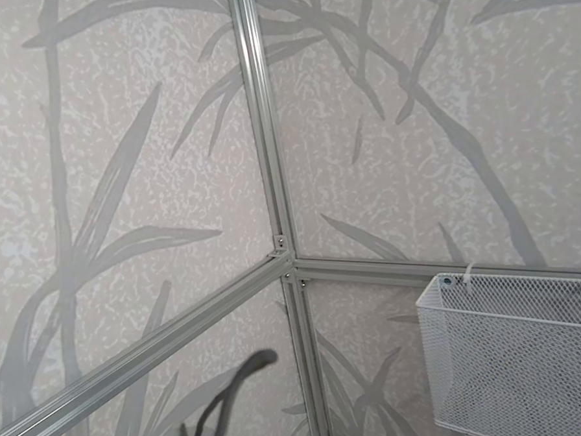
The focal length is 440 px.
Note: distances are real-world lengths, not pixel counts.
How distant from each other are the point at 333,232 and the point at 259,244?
0.131m

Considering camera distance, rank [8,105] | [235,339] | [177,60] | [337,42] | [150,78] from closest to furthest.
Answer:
[8,105], [150,78], [177,60], [337,42], [235,339]

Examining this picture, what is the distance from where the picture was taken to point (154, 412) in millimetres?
607

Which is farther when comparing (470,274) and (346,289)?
(346,289)

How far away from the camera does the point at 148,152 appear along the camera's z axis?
60.2cm

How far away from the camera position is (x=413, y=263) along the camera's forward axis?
749 mm

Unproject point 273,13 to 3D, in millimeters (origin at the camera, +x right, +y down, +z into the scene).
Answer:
(-35, -322, 746)

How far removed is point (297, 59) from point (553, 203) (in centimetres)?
40.3

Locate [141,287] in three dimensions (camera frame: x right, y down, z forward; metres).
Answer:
(-0.213, 0.092, 0.591)

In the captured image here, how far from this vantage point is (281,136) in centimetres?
80.4

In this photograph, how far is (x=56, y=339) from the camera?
484 millimetres

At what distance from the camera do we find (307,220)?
828 millimetres

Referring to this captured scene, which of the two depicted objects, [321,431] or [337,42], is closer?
[337,42]

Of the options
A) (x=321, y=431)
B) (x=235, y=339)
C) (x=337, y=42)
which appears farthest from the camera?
(x=321, y=431)

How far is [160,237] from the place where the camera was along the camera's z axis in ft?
2.032

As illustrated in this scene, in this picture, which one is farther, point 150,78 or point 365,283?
point 365,283

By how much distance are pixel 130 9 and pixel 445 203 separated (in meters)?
0.520

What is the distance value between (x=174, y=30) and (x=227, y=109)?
153 mm

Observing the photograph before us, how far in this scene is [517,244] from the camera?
26.30 inches

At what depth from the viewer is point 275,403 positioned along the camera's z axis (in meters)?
0.849

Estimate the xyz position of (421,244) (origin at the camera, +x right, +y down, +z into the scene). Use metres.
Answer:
(0.191, 0.038, 0.735)

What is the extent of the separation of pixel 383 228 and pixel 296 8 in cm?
36.1

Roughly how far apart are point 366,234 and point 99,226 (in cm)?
44.1
